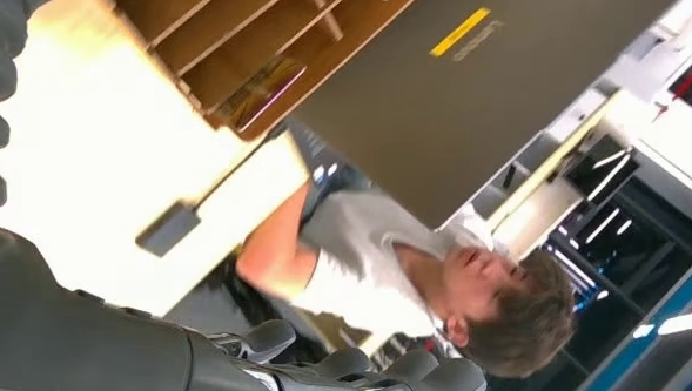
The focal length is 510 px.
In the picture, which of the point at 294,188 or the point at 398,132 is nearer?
the point at 398,132

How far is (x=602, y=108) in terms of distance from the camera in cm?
259.0

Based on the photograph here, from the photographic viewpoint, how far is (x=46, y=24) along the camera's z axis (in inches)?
13.51

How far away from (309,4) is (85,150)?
0.240 meters

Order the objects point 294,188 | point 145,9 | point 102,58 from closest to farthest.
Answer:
point 145,9, point 102,58, point 294,188

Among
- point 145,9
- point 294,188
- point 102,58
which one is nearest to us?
point 145,9

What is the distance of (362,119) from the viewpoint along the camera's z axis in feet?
1.606

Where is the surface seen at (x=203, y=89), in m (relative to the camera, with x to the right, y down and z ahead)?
(-0.087, -0.065, 0.317)

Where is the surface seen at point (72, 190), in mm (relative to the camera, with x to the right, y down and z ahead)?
(-242, -4, 448)

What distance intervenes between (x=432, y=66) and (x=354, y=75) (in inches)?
3.16

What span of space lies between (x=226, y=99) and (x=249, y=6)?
5.6cm

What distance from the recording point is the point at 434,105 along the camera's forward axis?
18.57 inches

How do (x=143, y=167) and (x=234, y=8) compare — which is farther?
(x=143, y=167)

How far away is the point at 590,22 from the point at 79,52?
1.394 feet

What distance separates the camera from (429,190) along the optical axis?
1.394 ft

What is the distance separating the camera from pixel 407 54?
516mm

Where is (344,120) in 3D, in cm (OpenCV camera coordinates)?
(-0.1, -7.2, 49.6)

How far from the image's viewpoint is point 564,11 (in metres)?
0.480

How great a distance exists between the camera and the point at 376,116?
48.6 centimetres

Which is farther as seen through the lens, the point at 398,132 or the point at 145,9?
the point at 398,132

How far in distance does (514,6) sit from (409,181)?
21.5cm

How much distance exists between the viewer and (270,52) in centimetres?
31.9

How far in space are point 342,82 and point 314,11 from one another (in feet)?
0.663
